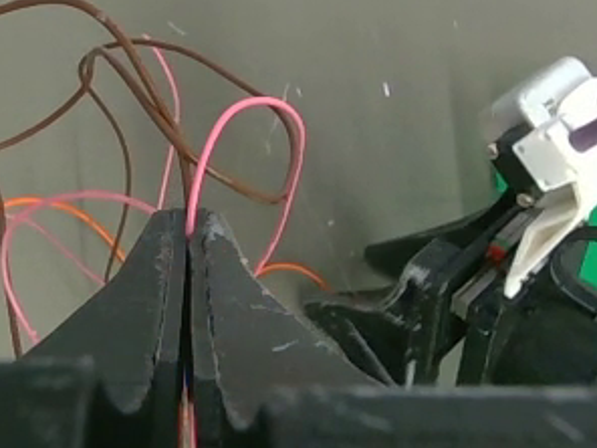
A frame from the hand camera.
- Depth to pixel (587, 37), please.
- Close to 57.7 cm.
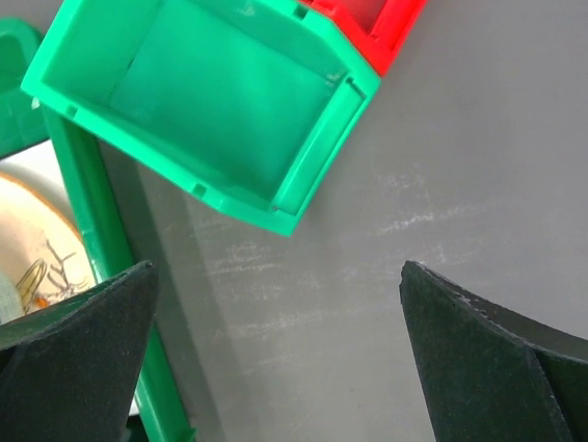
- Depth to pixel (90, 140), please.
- Close to 28.5 cm.
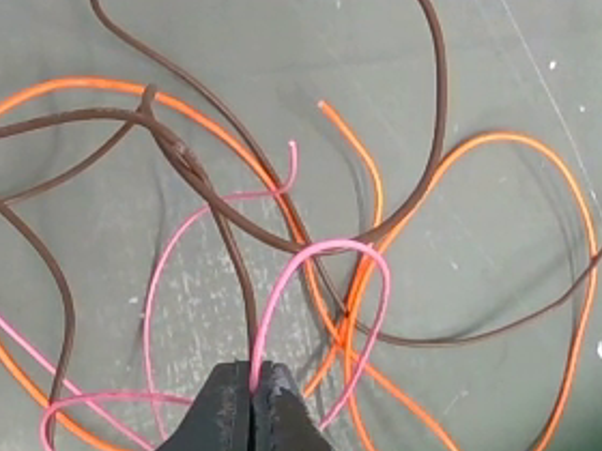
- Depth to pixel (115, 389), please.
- Close to 22.6 cm.
